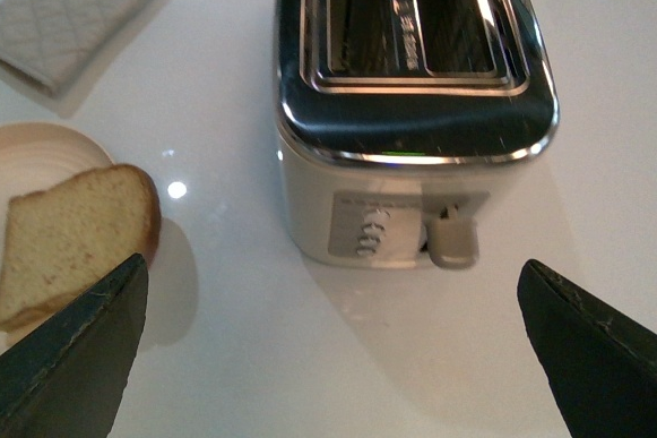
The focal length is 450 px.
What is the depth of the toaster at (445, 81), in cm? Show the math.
True size ≈ 14.8 cm
Edge pixels: (274, 81), (552, 81)
Size in pixels = 552 − 274 = 278 px
Depth = focal length × true size / size in pixels = 450 × 14.8 / 278 = 24.0 cm
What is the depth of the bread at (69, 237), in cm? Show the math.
True size ≈ 14.1 cm
Edge pixels: (1, 269), (157, 198)
Size in pixels = √((157 − 1)² + (269 − 198)²) = 171 px
Depth = focal length × true size / size in pixels = 450 × 14.1 / 171 = 37.1 cm
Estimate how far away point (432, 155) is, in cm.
22.0
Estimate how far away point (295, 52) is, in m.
0.252
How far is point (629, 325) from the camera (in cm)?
7.7
